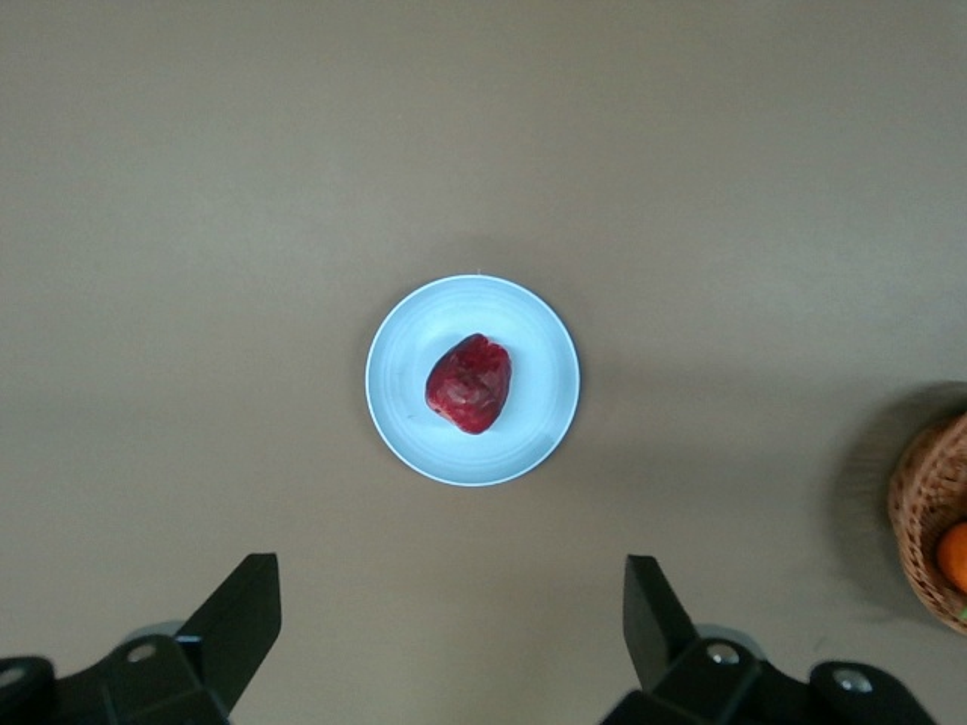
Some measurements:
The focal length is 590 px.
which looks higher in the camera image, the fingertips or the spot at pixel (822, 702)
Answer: The fingertips are higher in the camera image.
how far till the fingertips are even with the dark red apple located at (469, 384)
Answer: Moving straight along its axis, the tool tip reaches the level of the dark red apple located at (469, 384) after 11.9 inches.
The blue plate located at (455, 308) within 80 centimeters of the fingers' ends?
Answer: yes
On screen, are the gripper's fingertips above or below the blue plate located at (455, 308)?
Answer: The gripper's fingertips appear below the blue plate located at (455, 308) in the picture.
